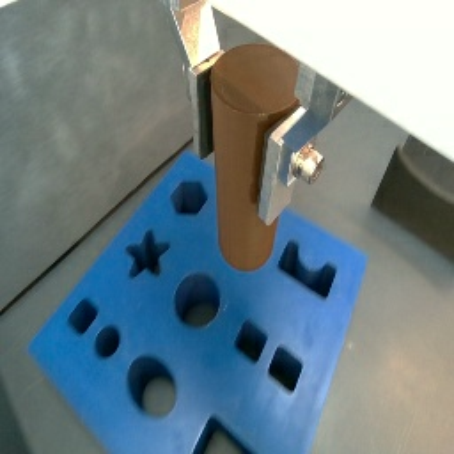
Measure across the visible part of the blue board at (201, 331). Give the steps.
Actual size ≈ 22.9 cm
Opposite edges: (91, 270), (323, 400)
Size in pixels = sqrt((323 - 91)^2 + (400 - 270)^2) = 266 px
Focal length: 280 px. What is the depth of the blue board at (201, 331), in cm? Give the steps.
Distance from the camera = focal length * actual size / size in pixels = 280 * 22.9 / 266 = 24.1 cm
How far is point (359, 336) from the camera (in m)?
0.288
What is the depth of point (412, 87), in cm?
6.1
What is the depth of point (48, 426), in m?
0.257
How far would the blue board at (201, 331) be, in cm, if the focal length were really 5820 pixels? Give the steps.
Distance from the camera = focal length * actual size / size in pixels = 5820 * 22.9 / 266 = 501.0 cm
